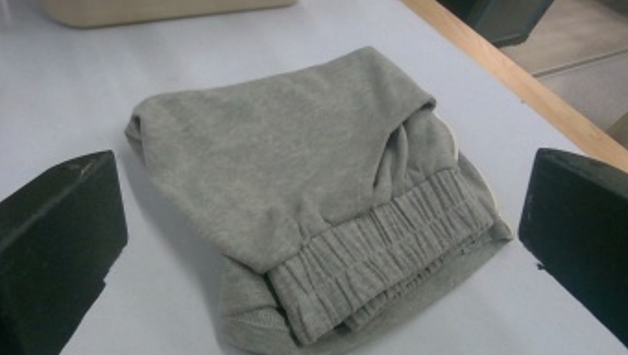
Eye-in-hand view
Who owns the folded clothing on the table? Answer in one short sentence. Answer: The photo can't show who owns it.
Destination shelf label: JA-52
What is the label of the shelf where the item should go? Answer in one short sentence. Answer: The shelf label is JA-52.
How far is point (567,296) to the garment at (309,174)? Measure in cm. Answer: 19.1 cm
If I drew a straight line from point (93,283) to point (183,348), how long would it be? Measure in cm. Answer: 14.2 cm
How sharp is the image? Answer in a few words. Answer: Slightly soft and grainy.
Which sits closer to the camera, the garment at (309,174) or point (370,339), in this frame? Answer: point (370,339)
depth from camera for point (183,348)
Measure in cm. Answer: 19.6 cm
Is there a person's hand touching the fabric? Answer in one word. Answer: No
